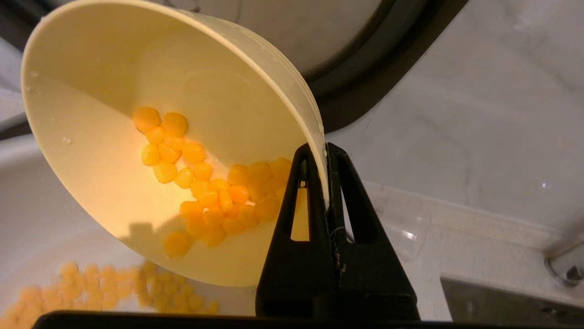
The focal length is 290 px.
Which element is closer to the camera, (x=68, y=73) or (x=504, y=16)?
(x=68, y=73)

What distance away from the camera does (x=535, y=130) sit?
1.157 ft

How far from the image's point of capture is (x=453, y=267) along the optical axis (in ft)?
1.401

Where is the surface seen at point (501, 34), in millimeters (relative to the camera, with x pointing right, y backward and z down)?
(214, -299, -135)

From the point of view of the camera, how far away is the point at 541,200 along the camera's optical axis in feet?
1.367

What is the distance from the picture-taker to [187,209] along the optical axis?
0.182 m

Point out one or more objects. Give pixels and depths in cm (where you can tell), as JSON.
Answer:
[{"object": "clinging yellow-orange kernels", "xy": [205, 187]}, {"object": "small pale yellow plastic bowl", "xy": [112, 167], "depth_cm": 16.4}]

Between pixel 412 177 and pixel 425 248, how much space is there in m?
0.109

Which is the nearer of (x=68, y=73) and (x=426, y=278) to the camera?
(x=68, y=73)

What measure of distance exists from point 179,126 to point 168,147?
1.5 cm

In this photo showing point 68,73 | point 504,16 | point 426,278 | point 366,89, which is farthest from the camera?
point 426,278

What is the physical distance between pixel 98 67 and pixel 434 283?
0.439 m

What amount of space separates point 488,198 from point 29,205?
0.510 metres

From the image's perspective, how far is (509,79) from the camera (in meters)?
0.325

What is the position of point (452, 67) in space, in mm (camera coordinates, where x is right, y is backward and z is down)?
(178, -327, -110)

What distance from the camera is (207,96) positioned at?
16.5 cm

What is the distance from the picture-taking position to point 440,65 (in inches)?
12.89

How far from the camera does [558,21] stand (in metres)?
0.283
